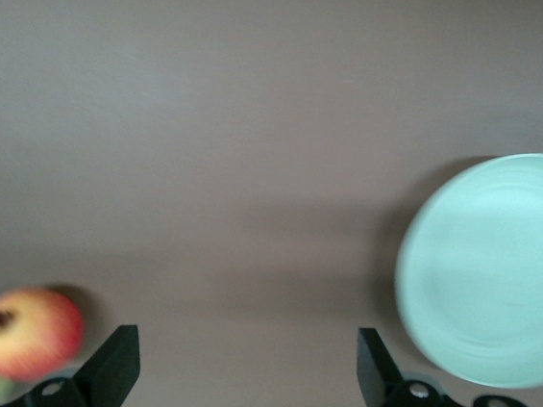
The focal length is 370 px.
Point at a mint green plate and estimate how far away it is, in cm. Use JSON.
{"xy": [495, 270], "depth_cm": 36.3}
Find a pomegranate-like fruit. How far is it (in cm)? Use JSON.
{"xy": [26, 334], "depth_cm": 30.3}
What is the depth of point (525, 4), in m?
0.339
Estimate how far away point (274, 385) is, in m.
0.381
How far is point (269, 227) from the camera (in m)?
0.361
